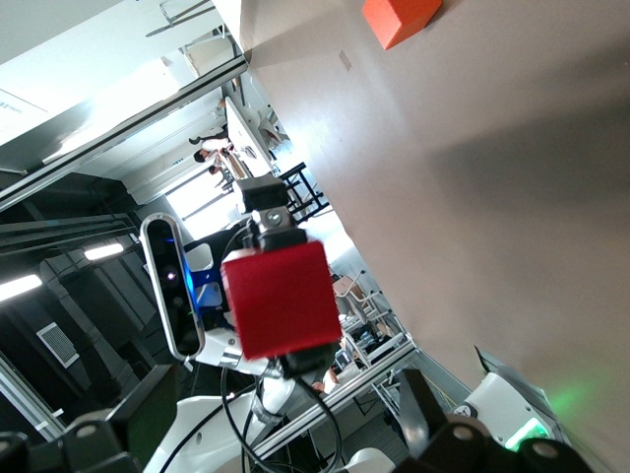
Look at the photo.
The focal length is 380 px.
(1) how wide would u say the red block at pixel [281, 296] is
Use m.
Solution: Looks like 0.072 meters.
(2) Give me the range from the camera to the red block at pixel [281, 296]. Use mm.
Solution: 268 millimeters from the camera.
